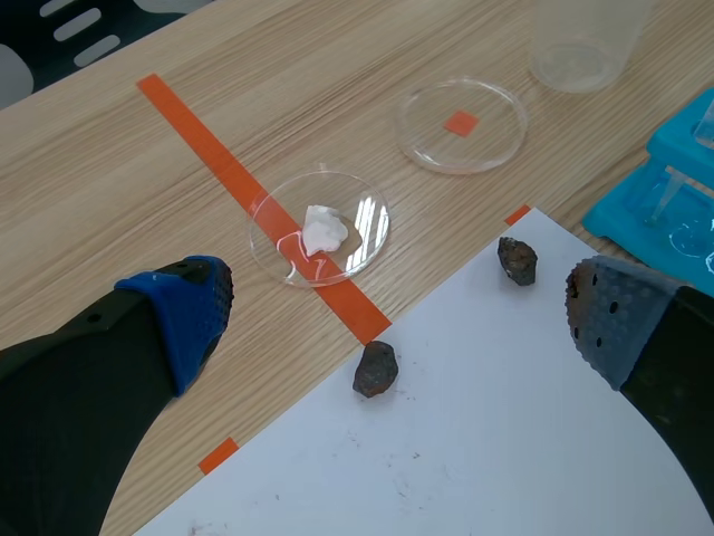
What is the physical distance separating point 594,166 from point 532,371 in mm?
149

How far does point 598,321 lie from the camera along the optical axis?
0.098 meters

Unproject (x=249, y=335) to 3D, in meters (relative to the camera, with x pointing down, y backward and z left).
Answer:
(0.034, -0.248, 0.063)

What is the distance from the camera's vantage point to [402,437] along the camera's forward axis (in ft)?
0.696

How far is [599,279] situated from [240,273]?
0.215 metres

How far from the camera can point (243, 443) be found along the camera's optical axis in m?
0.218

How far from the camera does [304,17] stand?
407mm

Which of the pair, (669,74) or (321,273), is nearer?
(321,273)

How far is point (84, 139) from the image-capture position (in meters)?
0.350

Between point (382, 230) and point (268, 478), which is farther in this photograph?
point (382, 230)

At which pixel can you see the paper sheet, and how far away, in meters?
[480,448], 0.206 meters

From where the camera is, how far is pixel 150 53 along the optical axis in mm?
403

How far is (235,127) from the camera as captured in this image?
33.8 cm

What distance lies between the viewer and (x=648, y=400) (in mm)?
86

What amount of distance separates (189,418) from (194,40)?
1.147ft

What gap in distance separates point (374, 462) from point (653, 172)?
0.662 feet

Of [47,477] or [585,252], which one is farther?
[585,252]

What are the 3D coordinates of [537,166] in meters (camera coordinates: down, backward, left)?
(-0.072, -0.288, -0.116)
